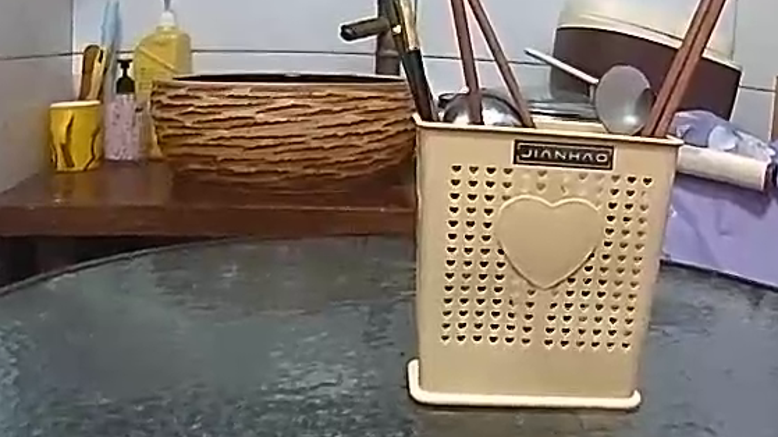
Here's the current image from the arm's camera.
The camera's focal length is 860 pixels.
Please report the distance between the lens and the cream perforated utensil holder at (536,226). 17.4 inches
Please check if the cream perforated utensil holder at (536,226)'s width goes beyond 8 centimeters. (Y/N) Y
